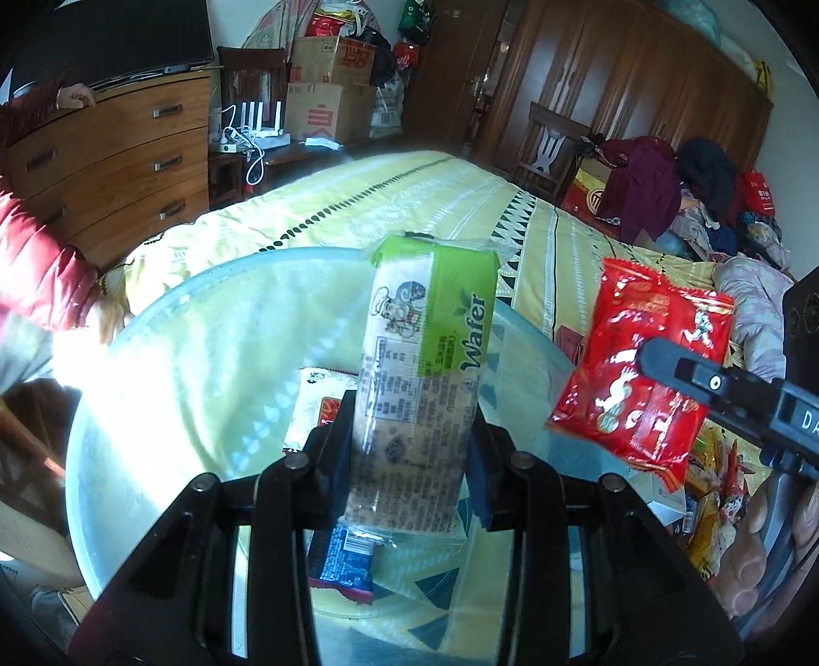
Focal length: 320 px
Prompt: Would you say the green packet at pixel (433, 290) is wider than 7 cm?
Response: no

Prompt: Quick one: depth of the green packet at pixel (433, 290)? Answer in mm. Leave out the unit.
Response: 94

